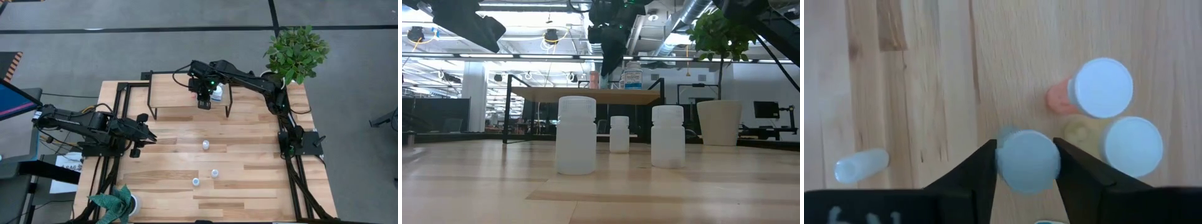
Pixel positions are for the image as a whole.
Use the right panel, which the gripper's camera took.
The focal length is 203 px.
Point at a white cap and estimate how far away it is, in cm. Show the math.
Location: (1132, 147)
Edges: (1106, 131), (1161, 159)
Span in pixels = √((1161 − 1106)² + (159 − 131)²) = 62 px
Actual span ≈ 2.8 cm
Depth = focal length × actual span ÷ span in pixels = 203 × 2.8 ÷ 62 = 9.2 cm
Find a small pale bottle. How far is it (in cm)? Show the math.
Location: (862, 165)
Edges: (856, 152), (866, 177)
Span in pixels = √((866 − 856)² + (177 − 152)²) = 27 px
Actual span ≈ 3.2 cm
Depth = focal length × actual span ÷ span in pixels = 203 × 3.2 ÷ 27 = 24.1 cm
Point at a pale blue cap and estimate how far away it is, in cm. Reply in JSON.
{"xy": [1028, 161], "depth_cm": 8.6}
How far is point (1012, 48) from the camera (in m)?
0.147
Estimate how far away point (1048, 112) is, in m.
0.149
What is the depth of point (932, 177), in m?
0.291
